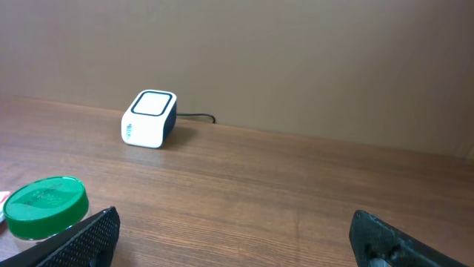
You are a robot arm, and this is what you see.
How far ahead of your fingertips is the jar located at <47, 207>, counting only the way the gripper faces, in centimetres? The jar located at <47, 207> is 10.0 cm ahead.
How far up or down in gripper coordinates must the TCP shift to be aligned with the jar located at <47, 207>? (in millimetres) It's 84 mm down.
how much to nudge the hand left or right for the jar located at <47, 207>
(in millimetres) That's 176 mm to the left.
